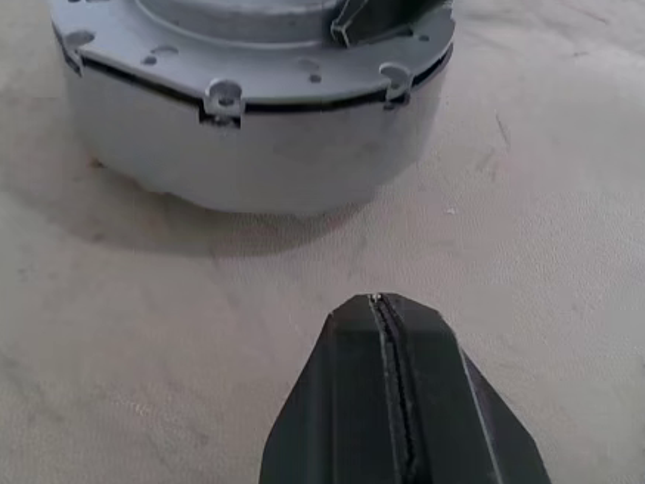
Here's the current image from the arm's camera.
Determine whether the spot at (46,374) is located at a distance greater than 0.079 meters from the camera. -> yep
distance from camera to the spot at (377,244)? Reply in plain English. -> The scene depth at the spot at (377,244) is 0.156 meters.
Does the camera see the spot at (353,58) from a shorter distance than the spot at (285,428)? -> nope
